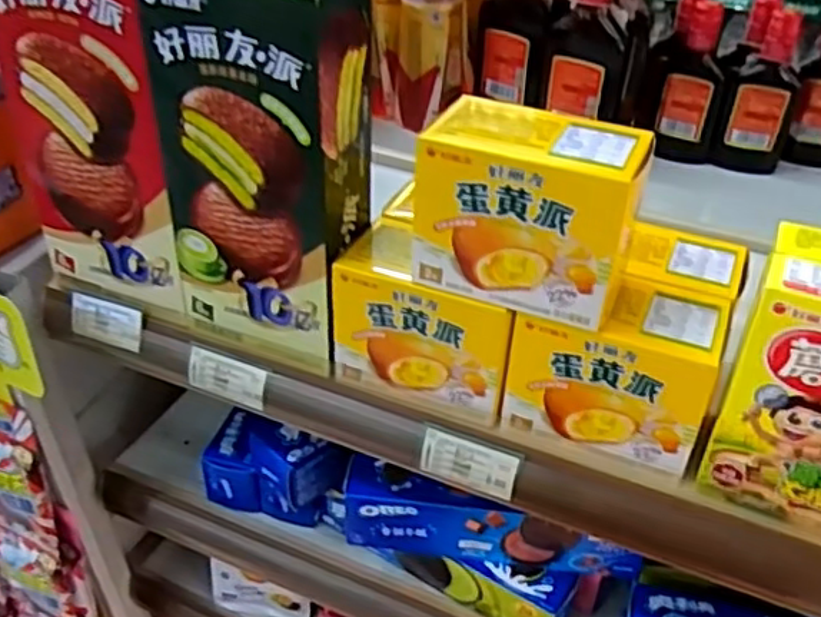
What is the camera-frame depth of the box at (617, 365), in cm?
45.6
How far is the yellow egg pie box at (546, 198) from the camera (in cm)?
42.7
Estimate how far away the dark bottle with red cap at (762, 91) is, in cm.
78.6
